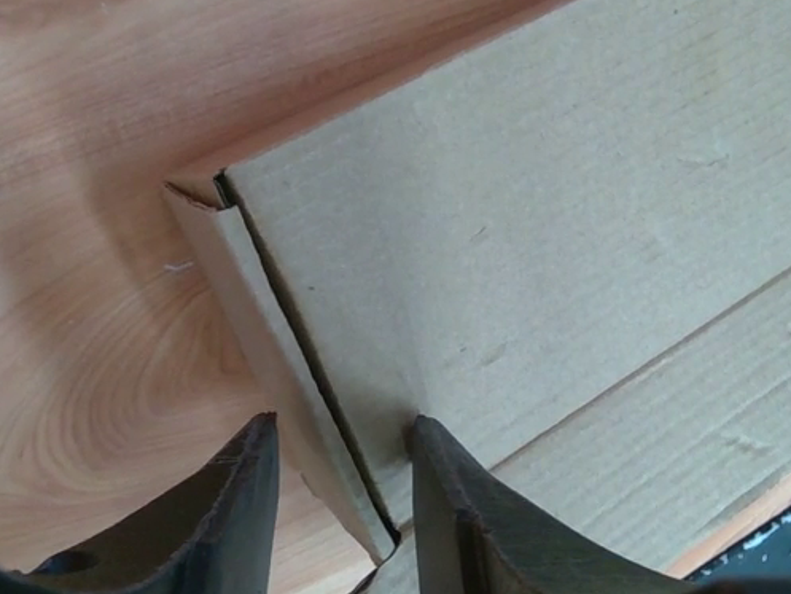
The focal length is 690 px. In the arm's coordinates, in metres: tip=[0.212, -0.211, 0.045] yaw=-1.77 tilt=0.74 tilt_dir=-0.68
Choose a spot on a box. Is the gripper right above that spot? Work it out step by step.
Box: pixel (498, 242)
Spot straight below the gripper: (343, 429)
Offset right in the picture ≈ 0.031 m
Offset up in the picture ≈ 0.041 m
Picture right, in the arm's axes = (cos(yaw), sin(yaw)) = (cos(-1.77), sin(-1.77)) = (-0.198, -0.980)
Picture up, in the arm's axes = (-sin(yaw), cos(yaw)) = (0.980, -0.198)
Move = offset right · picture right + offset up · picture up = 0.031 · (-0.198, -0.980) + 0.041 · (0.980, -0.198) = (0.034, -0.038) m
Target = tip + move = (0.212, -0.211) + (0.034, -0.038) = (0.246, -0.249) m
Distance to move = √(0.034² + (-0.038)²) = 0.051 m
Lined up (within 0.02 m)? 0.051 ≥ 0.02, so no
